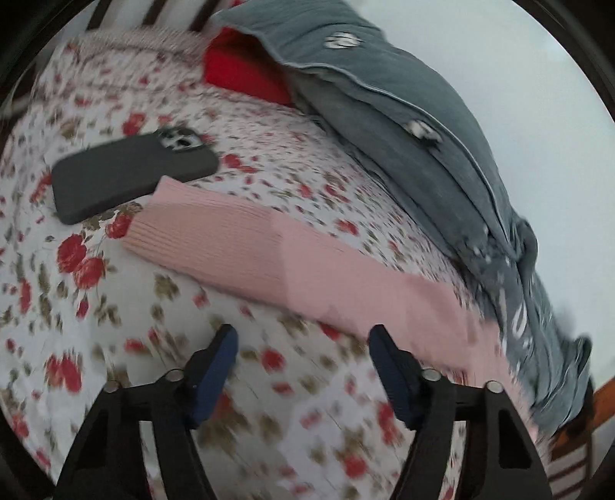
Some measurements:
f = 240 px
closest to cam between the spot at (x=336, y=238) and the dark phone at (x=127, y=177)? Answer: The dark phone at (x=127, y=177)
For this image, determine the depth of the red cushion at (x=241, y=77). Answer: 0.343 m
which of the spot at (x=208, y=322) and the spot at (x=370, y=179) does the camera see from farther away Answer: The spot at (x=370, y=179)
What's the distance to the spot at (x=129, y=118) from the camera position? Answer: 0.146 m
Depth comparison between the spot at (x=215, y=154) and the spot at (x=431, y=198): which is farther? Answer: The spot at (x=431, y=198)
